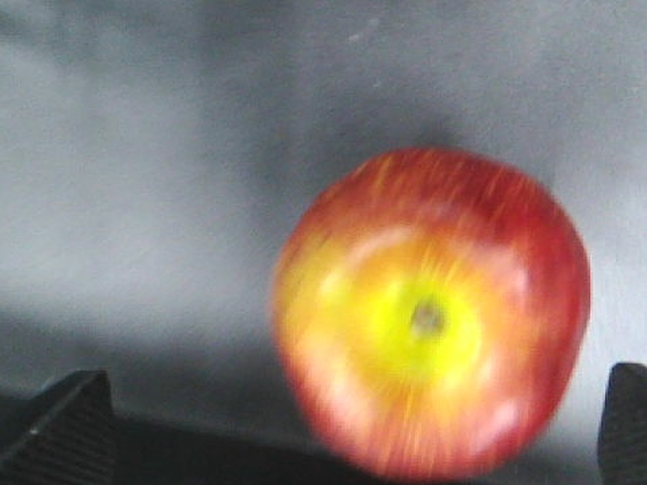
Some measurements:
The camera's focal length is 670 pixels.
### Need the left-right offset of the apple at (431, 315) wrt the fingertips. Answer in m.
0.014 right

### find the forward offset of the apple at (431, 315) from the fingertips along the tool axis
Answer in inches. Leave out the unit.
0.6

